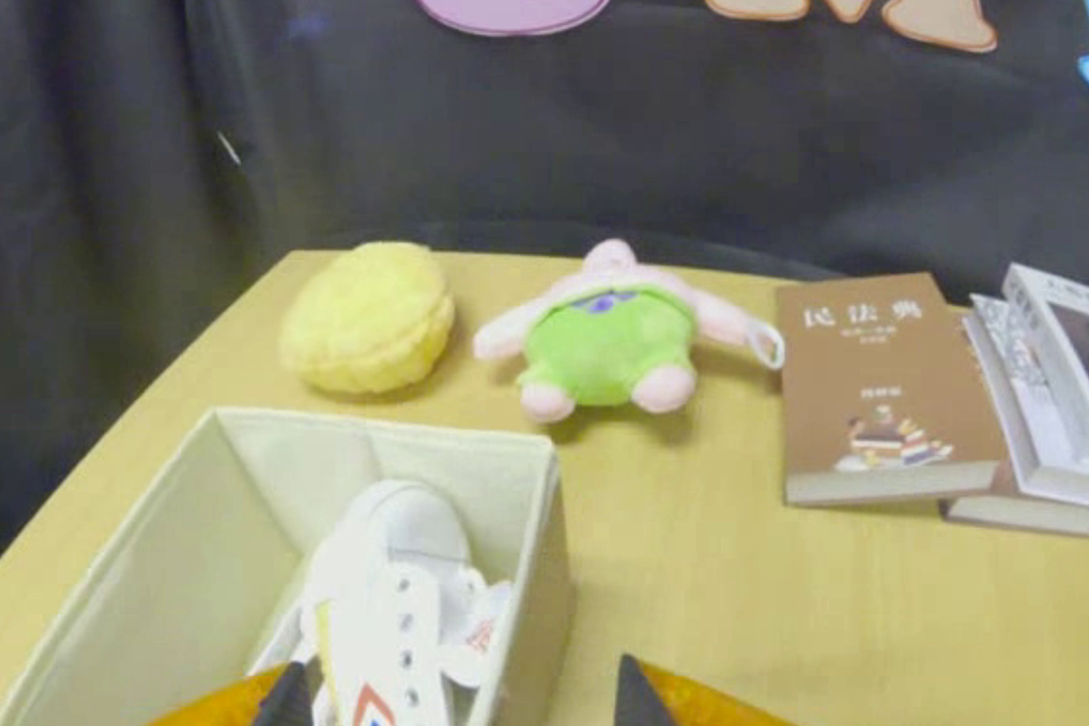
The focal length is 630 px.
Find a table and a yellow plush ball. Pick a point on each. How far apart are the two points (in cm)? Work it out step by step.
Table: pixel (922, 646), depth ≈ 31.7 cm
Yellow plush ball: pixel (367, 320), depth ≈ 50.9 cm
Offset across the image ≈ 46.7 cm
Depth offset = 50.9 − 31.7 = 19.2 cm
Straight-line distance = √(offset across the image² + depth offset²) = √(46.7² + 19.2²) = 50.5 cm
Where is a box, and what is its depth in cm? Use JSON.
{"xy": [132, 588], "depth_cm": 27.0}
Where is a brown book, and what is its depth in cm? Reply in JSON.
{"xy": [883, 391], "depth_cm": 41.8}
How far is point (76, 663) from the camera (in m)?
0.231
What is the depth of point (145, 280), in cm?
76.6
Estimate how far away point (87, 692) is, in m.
0.235
